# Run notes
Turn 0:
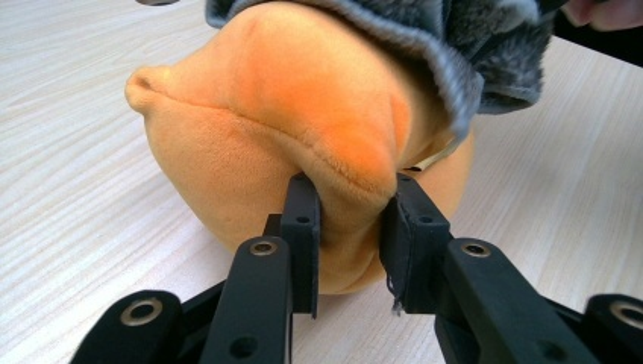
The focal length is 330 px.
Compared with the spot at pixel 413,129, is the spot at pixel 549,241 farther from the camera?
Yes
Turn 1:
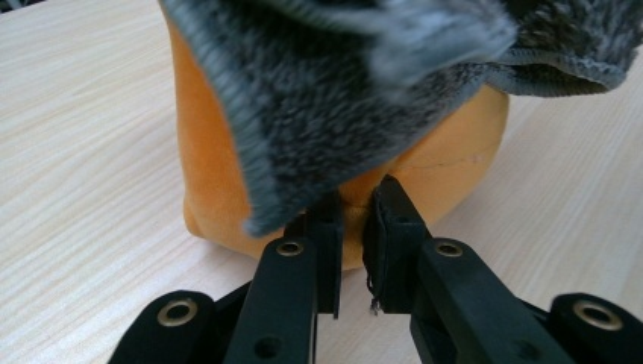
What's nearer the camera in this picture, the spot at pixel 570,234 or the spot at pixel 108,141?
The spot at pixel 570,234
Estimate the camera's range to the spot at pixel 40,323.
14.2 cm
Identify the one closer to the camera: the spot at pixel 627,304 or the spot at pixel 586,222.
The spot at pixel 627,304
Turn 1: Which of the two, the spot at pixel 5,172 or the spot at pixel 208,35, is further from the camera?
The spot at pixel 5,172
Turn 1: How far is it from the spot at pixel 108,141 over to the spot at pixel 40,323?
11.0 cm
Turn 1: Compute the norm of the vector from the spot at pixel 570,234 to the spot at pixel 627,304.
3.6 cm
